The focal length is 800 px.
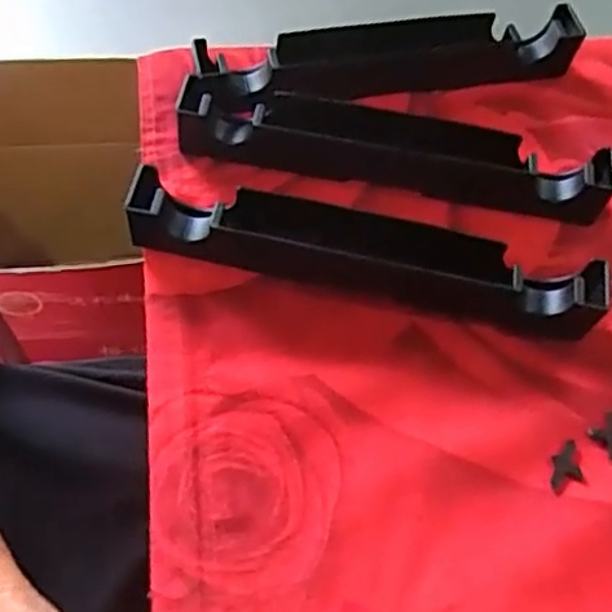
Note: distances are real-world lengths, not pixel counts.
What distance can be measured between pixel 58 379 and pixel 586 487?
0.792ft

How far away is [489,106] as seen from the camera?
0.41 metres

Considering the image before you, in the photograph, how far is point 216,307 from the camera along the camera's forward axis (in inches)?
13.09

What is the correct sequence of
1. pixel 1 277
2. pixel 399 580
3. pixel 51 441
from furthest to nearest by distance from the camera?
pixel 1 277
pixel 51 441
pixel 399 580

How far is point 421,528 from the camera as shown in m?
0.30

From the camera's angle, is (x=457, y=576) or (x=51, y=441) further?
(x=51, y=441)

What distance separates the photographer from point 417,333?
0.34 meters

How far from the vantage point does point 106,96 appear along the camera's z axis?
2.392ft

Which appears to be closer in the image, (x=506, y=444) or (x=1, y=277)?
(x=506, y=444)

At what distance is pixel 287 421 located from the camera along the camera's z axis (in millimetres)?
312

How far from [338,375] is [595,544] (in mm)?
112

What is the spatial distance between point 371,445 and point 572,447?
0.08 meters

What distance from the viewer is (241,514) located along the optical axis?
0.963 feet

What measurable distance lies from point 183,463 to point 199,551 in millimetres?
32

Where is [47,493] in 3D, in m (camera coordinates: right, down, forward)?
(-0.116, 0.084, 0.362)

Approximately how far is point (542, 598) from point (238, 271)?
17.1cm

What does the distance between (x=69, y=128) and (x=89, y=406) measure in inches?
17.69

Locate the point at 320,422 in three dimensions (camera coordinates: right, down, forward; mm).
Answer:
(5, 45, 315)

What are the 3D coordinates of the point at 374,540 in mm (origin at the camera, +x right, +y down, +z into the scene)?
(25, 84, 295)

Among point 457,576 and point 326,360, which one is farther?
point 326,360

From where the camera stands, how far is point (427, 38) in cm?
39.8

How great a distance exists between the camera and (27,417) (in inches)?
14.77

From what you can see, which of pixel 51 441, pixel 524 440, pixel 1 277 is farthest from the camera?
pixel 1 277
